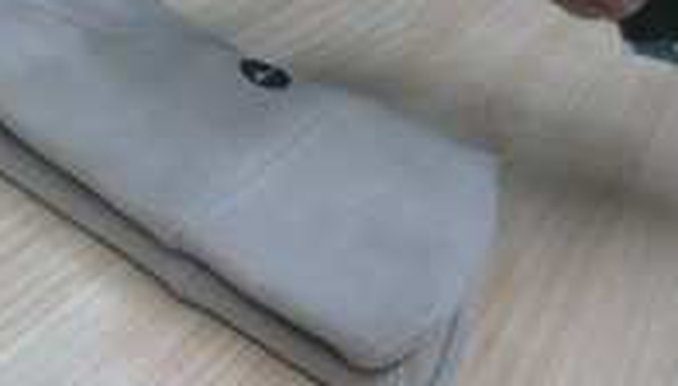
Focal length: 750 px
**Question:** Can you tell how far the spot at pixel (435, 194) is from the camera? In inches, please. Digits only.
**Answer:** 7.7

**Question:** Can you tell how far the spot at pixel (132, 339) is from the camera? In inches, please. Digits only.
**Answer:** 6.4

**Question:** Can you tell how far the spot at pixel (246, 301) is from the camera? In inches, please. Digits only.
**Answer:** 6.8

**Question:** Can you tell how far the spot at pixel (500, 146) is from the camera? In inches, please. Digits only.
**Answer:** 10.7

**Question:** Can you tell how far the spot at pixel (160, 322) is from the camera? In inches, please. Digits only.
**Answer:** 6.7

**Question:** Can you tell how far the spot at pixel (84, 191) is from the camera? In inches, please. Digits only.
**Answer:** 7.6

